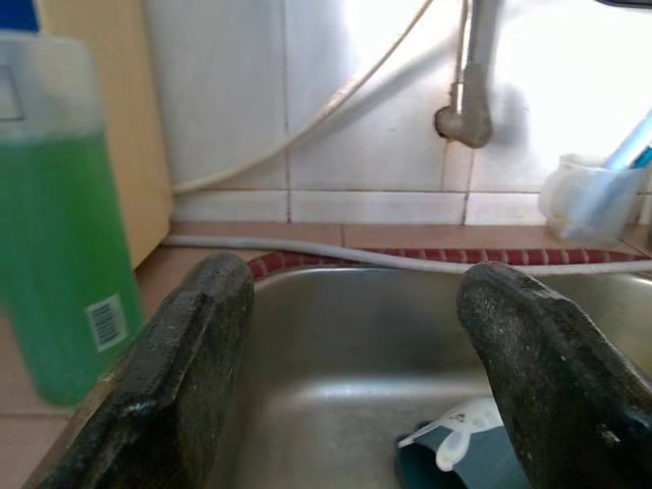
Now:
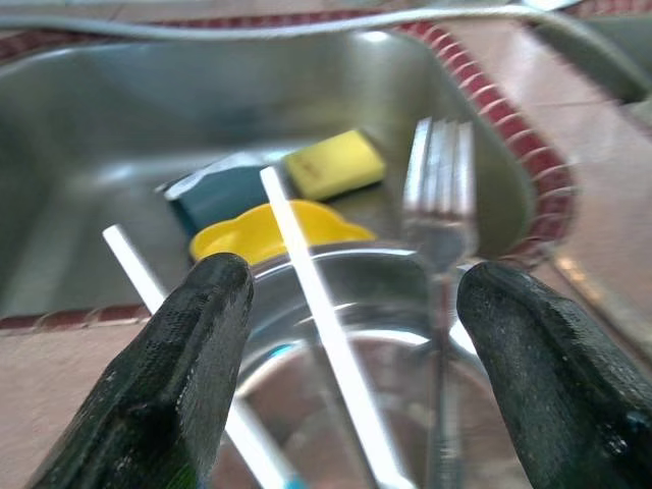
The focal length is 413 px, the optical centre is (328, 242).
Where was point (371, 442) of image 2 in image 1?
out of view
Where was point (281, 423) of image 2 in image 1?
out of view
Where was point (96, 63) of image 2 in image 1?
[329, 284]
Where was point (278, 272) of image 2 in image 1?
out of view
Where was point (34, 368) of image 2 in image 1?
out of view
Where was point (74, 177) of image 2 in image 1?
[274, 400]
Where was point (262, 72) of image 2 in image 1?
hidden
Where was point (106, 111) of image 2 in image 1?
[321, 329]
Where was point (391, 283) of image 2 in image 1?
out of view
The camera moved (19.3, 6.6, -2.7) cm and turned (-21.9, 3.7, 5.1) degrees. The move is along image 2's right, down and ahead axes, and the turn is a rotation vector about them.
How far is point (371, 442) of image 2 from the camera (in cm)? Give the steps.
Same point in image 1: out of view, so can't triangulate
Depth by eye ≈ 10.6 cm
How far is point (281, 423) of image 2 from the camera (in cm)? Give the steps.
Same point in image 1: out of view, so can't triangulate
Depth by eye ≈ 12.0 cm
